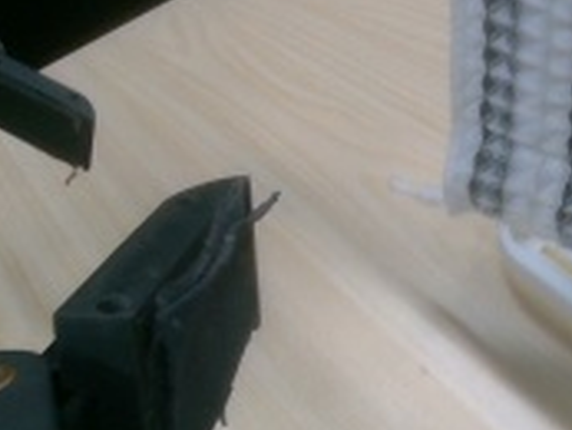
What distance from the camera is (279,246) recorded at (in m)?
0.367

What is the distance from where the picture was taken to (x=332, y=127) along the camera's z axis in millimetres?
418

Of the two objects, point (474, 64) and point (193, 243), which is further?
point (474, 64)

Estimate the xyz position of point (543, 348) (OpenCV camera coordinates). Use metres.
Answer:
(0.105, 0.055, 0.281)

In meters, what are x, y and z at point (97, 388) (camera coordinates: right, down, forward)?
(-0.017, 0.016, 0.072)

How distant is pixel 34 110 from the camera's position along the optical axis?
0.246m

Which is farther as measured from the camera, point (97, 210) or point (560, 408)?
point (97, 210)

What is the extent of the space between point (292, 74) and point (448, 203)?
0.741 feet

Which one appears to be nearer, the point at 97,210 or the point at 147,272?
the point at 147,272

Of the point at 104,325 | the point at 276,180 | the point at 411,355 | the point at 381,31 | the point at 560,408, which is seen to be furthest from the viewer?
the point at 381,31

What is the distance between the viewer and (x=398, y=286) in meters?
0.327

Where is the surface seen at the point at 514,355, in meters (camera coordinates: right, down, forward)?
(0.093, 0.058, 0.285)

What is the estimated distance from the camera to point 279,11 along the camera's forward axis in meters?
0.523

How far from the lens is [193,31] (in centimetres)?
53.6

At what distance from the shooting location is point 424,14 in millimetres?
469

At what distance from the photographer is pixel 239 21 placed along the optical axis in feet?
1.733

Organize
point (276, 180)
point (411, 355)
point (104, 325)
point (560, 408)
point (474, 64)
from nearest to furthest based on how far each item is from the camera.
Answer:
1. point (104, 325)
2. point (474, 64)
3. point (560, 408)
4. point (411, 355)
5. point (276, 180)

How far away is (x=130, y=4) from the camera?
3.397ft

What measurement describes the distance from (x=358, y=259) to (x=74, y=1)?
76.8 cm

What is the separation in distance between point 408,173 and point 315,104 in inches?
3.54

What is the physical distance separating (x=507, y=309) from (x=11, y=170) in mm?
324

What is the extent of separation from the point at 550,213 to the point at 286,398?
137mm

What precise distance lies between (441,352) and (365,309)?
0.140 feet
